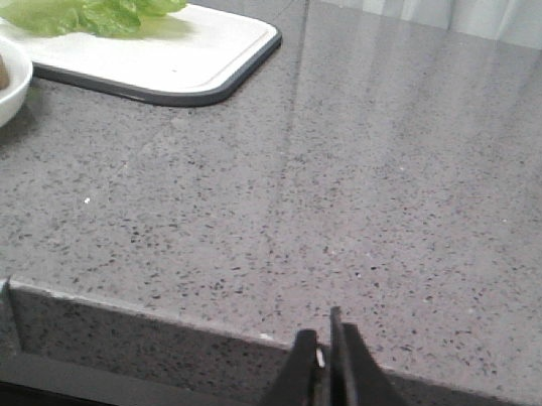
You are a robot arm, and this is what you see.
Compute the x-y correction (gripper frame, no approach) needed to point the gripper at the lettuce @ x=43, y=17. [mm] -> You'd move 209 mm to the left and 88 mm up.
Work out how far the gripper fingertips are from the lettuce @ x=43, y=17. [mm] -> It measures 378 mm.
